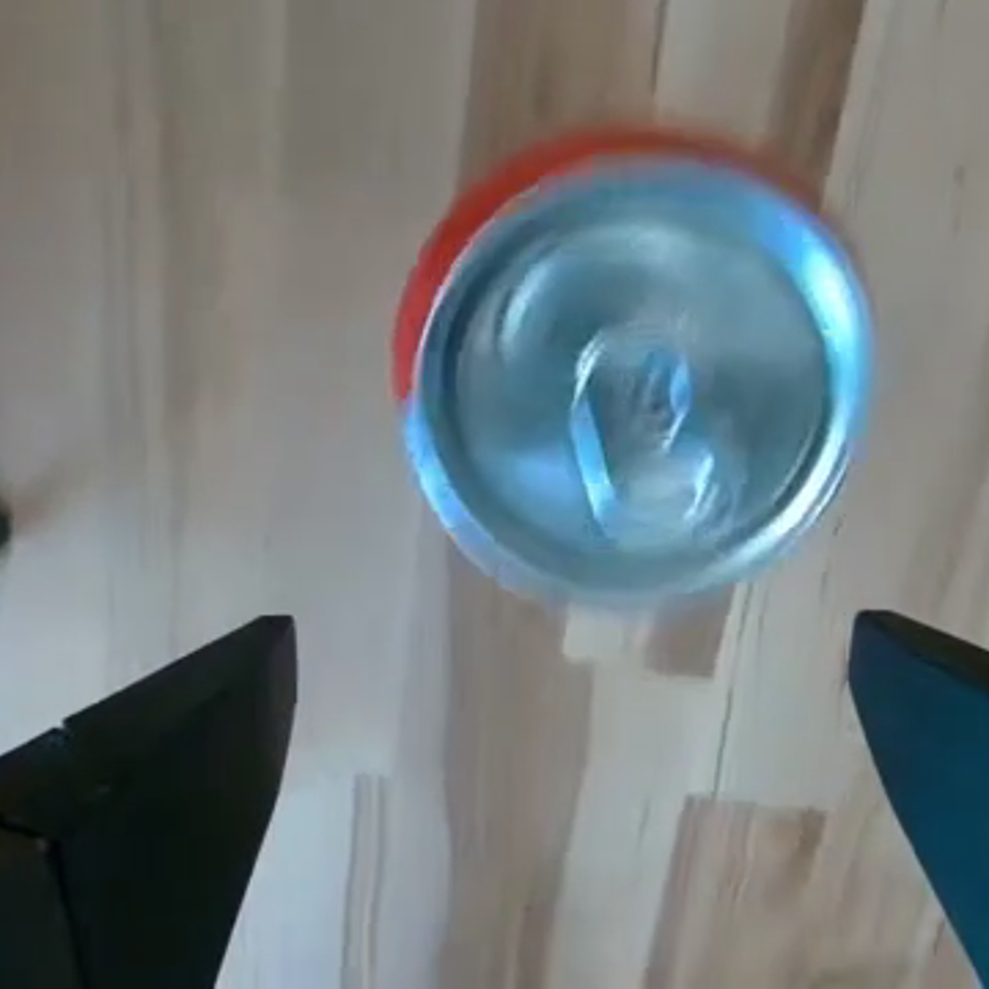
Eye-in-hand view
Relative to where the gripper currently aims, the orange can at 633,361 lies 0.6 centimetres to the right and 3.5 centimetres up.
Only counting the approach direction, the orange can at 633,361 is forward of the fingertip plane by 0.9 centimetres.
